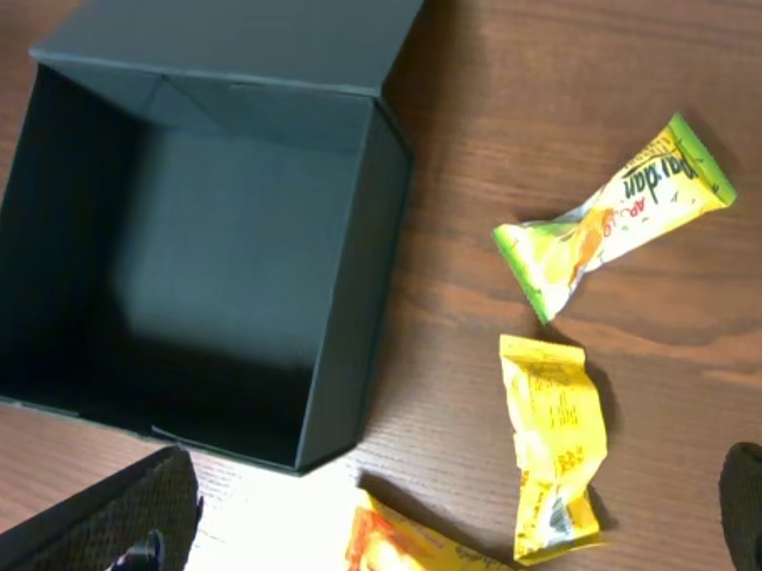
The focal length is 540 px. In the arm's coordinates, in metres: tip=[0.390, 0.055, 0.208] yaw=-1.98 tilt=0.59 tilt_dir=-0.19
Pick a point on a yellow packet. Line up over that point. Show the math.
Yellow packet: at (552, 398)
Going straight down, the gripper lands at: (505, 408)
Gap right in the picture: about 0.025 m
Gap up in the picture: about 0.005 m
Picture right, in the arm's axes = (cos(yaw), sin(yaw)) = (cos(-1.98), sin(-1.98)) = (-0.398, -0.917)
Picture up, in the arm's axes = (-sin(yaw), cos(yaw)) = (0.917, -0.398)
Move = gap right * picture right + gap up * picture up = 0.025 * (-0.398, -0.917) + 0.005 * (0.917, -0.398) = (-0.005, -0.025) m
Goal = tip + move = (0.390, 0.055) + (-0.005, -0.025) = (0.385, 0.030) m
Length of the move = sqrt((-0.005)^2 + (-0.025)^2) = 0.025 m
Already lined up (within 0.02 m)? 0.025 >= 0.02, so no
